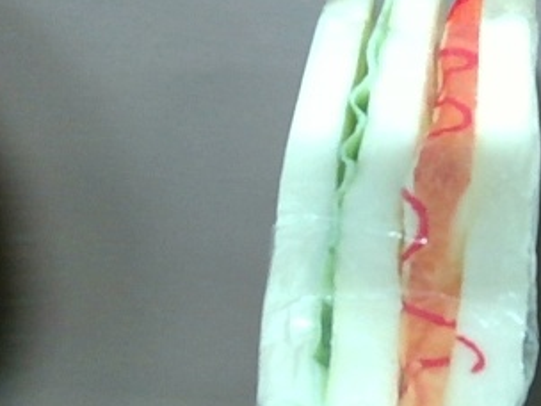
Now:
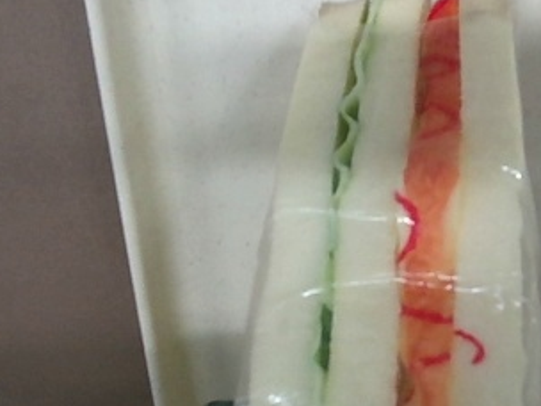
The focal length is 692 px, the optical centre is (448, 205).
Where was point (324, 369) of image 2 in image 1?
moved
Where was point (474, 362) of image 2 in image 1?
moved
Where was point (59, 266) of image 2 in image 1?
hidden
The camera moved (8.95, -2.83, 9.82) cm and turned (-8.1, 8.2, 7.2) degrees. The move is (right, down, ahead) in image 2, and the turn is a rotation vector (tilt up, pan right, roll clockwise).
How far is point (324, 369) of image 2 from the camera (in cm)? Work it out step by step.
In image 1: it moved, so can't triangulate
Estimated depth: about 11.6 cm
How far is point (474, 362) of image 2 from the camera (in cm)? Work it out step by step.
In image 1: it moved, so can't triangulate
Estimated depth: about 11.4 cm
